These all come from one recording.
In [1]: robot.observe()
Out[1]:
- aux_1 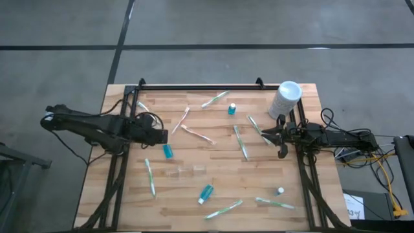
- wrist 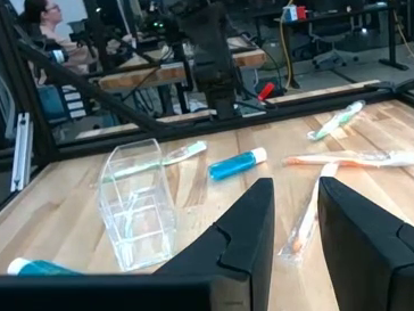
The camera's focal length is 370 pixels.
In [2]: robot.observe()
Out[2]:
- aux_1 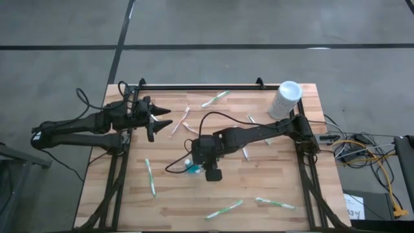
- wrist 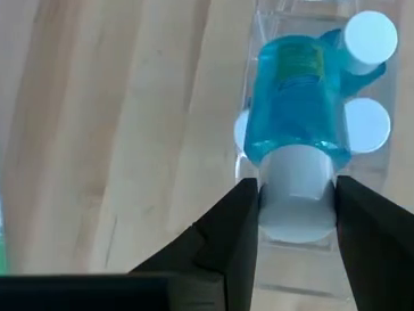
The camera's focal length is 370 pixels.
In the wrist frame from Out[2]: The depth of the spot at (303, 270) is 23.6 centimetres.
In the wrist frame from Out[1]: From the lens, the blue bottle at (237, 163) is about 56.8 centimetres away.
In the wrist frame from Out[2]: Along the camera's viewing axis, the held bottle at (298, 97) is 11.9 centimetres out.
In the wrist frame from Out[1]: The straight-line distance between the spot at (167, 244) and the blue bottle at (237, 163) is 18.2 centimetres.
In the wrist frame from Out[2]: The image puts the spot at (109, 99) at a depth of 26.8 centimetres.
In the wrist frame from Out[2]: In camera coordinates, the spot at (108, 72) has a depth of 26.9 centimetres.
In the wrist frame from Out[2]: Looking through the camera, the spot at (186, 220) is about 25.3 centimetres away.
